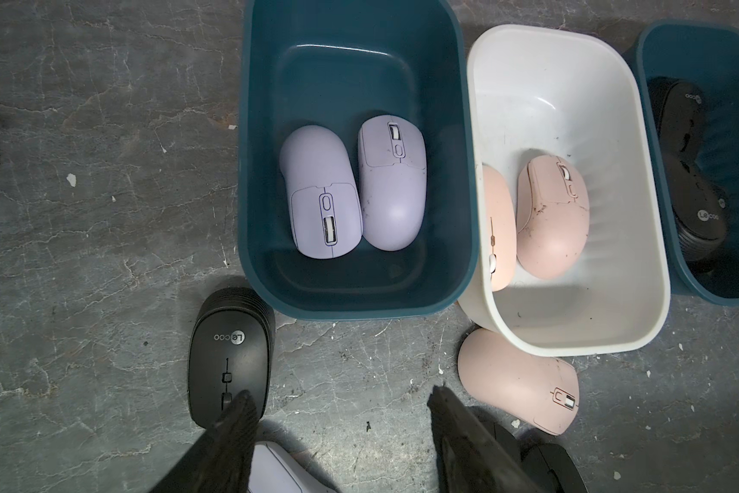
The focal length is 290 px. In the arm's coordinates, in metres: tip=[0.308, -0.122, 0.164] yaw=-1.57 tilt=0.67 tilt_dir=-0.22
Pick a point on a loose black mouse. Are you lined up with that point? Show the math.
Loose black mouse: at (227, 357)
Going straight down, the gripper lands at: (313, 346)
Gap right in the picture ≈ -0.063 m
Gap up in the picture ≈ -0.002 m
Picture right, in the arm's axes = (cos(yaw), sin(yaw)) = (cos(-1.57), sin(-1.57)) = (0.001, -1.000)
Picture up, in the arm's axes = (-sin(yaw), cos(yaw)) = (1.000, 0.001)
Move = gap right × picture right + gap up × picture up = -0.063 × (0.001, -1.000) + (-0.002) × (1.000, 0.001) = (-0.002, 0.063) m
Goal = tip + move = (0.308, -0.122) + (-0.002, 0.063) = (0.306, -0.059) m
Distance to move = √((-0.002)² + 0.063²) = 0.063 m
Lined up (within 0.02 m)? 0.063 ≥ 0.02, so no
